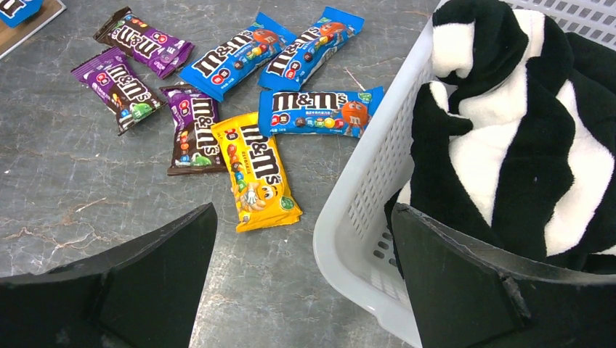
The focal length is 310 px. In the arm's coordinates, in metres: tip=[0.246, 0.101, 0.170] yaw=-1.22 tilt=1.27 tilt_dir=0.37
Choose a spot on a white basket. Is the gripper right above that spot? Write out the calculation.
White basket: pixel (360, 219)
Going straight down, the gripper lands at: (310, 233)
Error right in the picture ≈ 0.037 m
Error up in the picture ≈ 0.020 m
Picture right, in the arm's axes = (cos(yaw), sin(yaw)) = (cos(-1.22), sin(-1.22)) = (0.344, -0.939)
Picture up, in the arm's axes = (-sin(yaw), cos(yaw)) = (0.939, 0.344)
Move = error right * picture right + error up * picture up = 0.037 * (0.344, -0.939) + 0.020 * (0.939, 0.344) = (0.032, -0.028) m
Goal = tip + move = (0.246, 0.101) + (0.032, -0.028) = (0.278, 0.073) m
Distance to move = sqrt(0.032^2 + (-0.028)^2) = 0.043 m
Lined up (within 0.02 m)? 0.043 >= 0.02, so no
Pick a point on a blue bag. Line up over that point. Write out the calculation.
Blue bag: pixel (288, 72)
Going straight down, the gripper lands at: (310, 233)
Error right in the picture ≈ -0.028 m
Error up in the picture ≈ 0.194 m
Picture right, in the arm's axes = (cos(yaw), sin(yaw)) = (cos(-1.22), sin(-1.22)) = (0.344, -0.939)
Picture up, in the arm's axes = (-sin(yaw), cos(yaw)) = (0.939, 0.344)
Move = error right * picture right + error up * picture up = -0.028 * (0.344, -0.939) + 0.194 * (0.939, 0.344) = (0.173, 0.093) m
Goal = tip + move = (0.246, 0.101) + (0.173, 0.093) = (0.419, 0.194) m
Distance to move = sqrt(0.173^2 + 0.093^2) = 0.196 m
Lined up before moving (within 0.02 m)? 0.196 >= 0.02, so no
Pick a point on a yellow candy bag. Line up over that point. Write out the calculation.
Yellow candy bag: pixel (268, 209)
Going straight down, the gripper lands at: (310, 233)
Error right in the picture ≈ -0.044 m
Error up in the picture ≈ 0.039 m
Picture right, in the arm's axes = (cos(yaw), sin(yaw)) = (cos(-1.22), sin(-1.22)) = (0.344, -0.939)
Picture up, in the arm's axes = (-sin(yaw), cos(yaw)) = (0.939, 0.344)
Move = error right * picture right + error up * picture up = -0.044 * (0.344, -0.939) + 0.039 * (0.939, 0.344) = (0.021, 0.055) m
Goal = tip + move = (0.246, 0.101) + (0.021, 0.055) = (0.267, 0.156) m
Distance to move = sqrt(0.021^2 + 0.055^2) = 0.059 m
Lined up before moving (within 0.02 m)? 0.059 >= 0.02, so no
